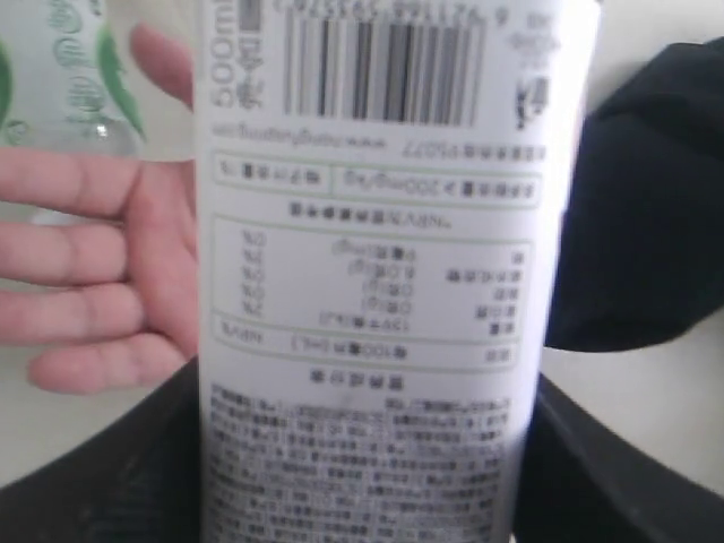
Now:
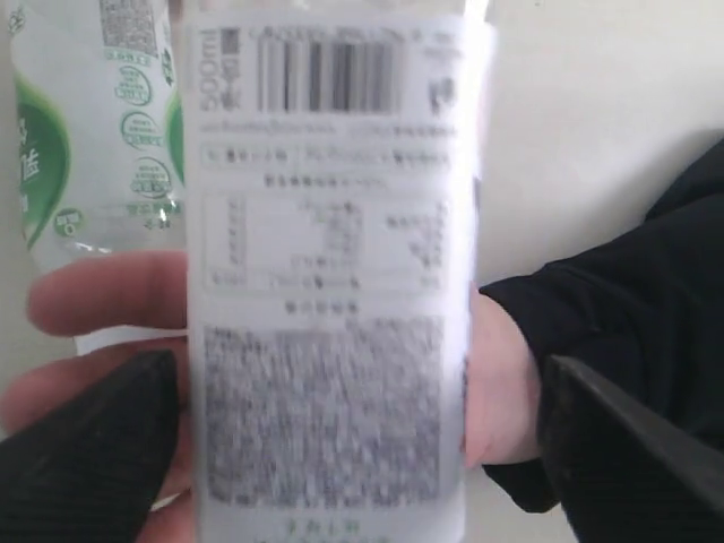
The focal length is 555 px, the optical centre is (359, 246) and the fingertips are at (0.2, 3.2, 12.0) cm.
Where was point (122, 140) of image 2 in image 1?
[56, 62]
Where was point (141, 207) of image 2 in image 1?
[78, 118]
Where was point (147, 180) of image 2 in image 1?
[82, 96]
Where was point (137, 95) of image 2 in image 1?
[67, 24]
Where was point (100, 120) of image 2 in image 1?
[35, 46]
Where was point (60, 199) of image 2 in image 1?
[9, 112]
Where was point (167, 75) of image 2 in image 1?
[95, 8]
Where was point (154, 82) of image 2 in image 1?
[82, 12]
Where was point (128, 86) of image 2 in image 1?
[58, 16]
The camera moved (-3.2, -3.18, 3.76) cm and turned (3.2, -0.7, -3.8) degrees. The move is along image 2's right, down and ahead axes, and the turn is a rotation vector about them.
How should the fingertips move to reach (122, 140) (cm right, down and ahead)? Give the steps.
Same point in image 1: (56, 62)
Lens distortion: small
Without the rotation = (56, 62) rotated by (-3.2, 0.7, 3.8) degrees = (81, 78)
Shift in y = 78 − 140 = -62 px
Pixels from centre = 78 − 246 = -168 px
Depth = (focal length × move down − pixels from centre × move ahead) / shift = (555 × (-3.18) − (-168) × 3.76) / (-62) = (-1764.9 − (-631.68)) / (-62) = -1133.22 / (-62) = 18.3 cm
Right of the camera = (x − centre x) × depth / focal length = (122 − 359) × 18.3 / 555 = -7.8 cm
Down from the camera = (y − centre y) × depth / focal length = (140 − 246) × 18.3 / 555 = -3.5 cm
From the fingertips = (right, down, depth) − fingertips = (-7.8, -3.5, 18.3) − (0.2, 3.2, 12.0) = (-8.0, -6.7, 6.3) cm
Between the fingers? no
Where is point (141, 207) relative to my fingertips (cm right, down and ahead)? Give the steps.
Same point in image 1: (78, 118)
Lens distortion: small
Without the rotation = (78, 118) rotated by (-3.2, 0.7, 3.8) degrees = (98, 133)
Shift in y = 133 − 207 = -74 px
Pixels from centre = 133 − 246 = -113 px
Depth = (focal length × move down − pixels from centre × move ahead) / shift = (555 × (-3.18) − (-113) × 3.76) / (-74) = (-1764.9 − (-424.88)) / (-74) = -1340.02 / (-74) = 18.1 cm
Right of the camera = (x − centre x) × depth / focal length = (141 − 359) × 18.1 / 555 = -7.1 cm
Down from the camera = (y − centre y) × depth / focal length = (207 − 246) × 18.1 / 555 = -1.3 cm
From the fingertips = (right, down, depth) − fingertips = (-7.1, -1.3, 18.1) − (0.2, 3.2, 12.0) = (-7.3, -4.5, 6.1) cm
Between the fingers? no
